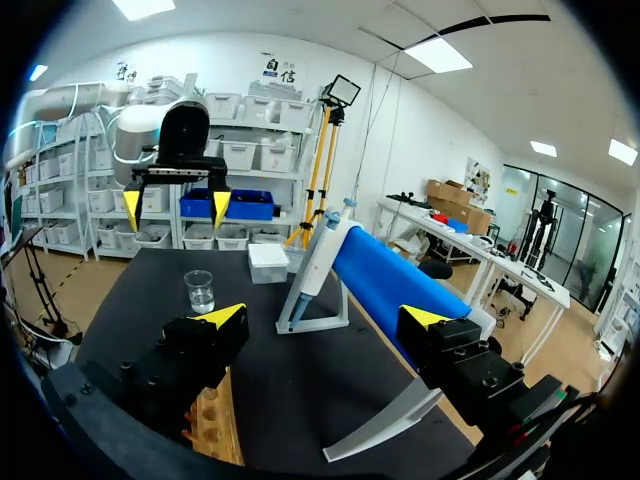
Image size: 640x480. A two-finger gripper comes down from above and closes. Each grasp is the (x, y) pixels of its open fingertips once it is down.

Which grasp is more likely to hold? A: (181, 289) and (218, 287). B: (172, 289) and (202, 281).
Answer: A

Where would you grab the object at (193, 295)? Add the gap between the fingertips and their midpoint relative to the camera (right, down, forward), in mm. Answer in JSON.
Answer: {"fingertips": [[182, 290], [217, 285]], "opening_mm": 87, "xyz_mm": [-278, 122, 402]}

